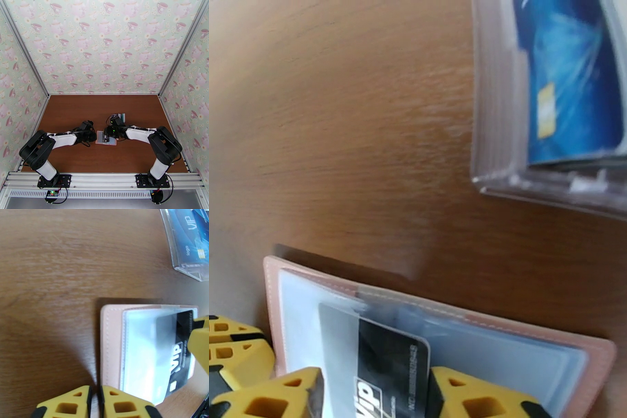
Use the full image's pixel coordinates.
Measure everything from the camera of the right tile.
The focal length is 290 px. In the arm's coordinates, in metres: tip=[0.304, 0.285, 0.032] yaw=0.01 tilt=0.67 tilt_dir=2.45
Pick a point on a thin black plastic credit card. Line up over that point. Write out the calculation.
Thin black plastic credit card: pixel (389, 372)
Going straight down, the gripper lands at: (398, 364)
Error right in the image: about -0.004 m
Error up in the image: about -0.005 m
Image right, in the arm's axes = (cos(yaw), sin(yaw)) = (cos(0.01), sin(0.01)) = (1.000, 0.010)
Image up, in the arm's axes = (-sin(yaw), cos(yaw)) = (-0.010, 1.000)
Move = error right * image right + error up * image up = -0.004 * (1.000, 0.010) + (-0.005) * (-0.010, 1.000) = (-0.004, -0.005) m
Goal = tip + move = (0.304, 0.285) + (-0.004, -0.005) = (0.300, 0.280) m
Length of the move = sqrt((-0.004)^2 + (-0.005)^2) = 0.006 m
Lined up already (within 0.02 m)? 0.006 < 0.02, so yes
